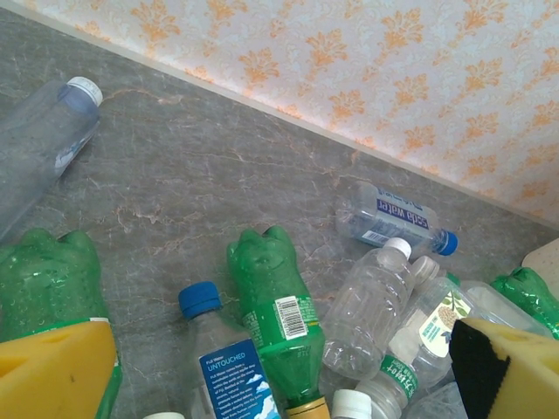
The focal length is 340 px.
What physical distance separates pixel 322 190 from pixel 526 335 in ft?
1.22

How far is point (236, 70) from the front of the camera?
479 millimetres

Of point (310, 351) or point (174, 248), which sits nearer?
point (310, 351)

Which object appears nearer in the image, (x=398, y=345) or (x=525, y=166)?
(x=398, y=345)

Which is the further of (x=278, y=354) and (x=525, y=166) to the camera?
(x=525, y=166)

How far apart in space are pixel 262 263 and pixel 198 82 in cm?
31.1

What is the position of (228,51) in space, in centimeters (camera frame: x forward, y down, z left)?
(45.8, -21.3, 6.3)

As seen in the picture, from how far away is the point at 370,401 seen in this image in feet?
0.92

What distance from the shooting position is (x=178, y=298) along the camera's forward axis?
0.27m

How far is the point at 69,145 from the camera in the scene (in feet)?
0.93

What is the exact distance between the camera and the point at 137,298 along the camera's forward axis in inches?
11.00

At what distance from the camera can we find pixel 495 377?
7.4 centimetres

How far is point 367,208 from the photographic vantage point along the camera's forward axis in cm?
38.0

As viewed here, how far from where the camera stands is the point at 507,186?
25.51 inches

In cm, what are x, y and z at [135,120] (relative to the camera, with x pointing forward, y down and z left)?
(37.7, -10.0, 15.4)

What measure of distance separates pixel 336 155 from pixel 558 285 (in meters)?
0.36

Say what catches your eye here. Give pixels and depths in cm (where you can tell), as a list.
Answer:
- clear bottle [389, 218]
- barcode sticker [290, 317]: 26.0 cm
- blue-capped bottle [229, 371]: 22.6 cm

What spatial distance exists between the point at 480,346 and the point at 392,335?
9.91 inches
